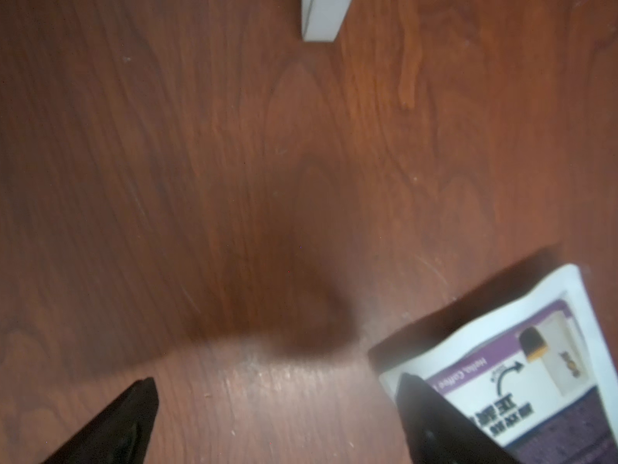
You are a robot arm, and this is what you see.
1. Find the loose purple pouch. Give the pixel, then the depth in centimeters.
(x=540, y=381), 13.4 centimeters
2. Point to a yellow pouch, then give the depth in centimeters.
Not found
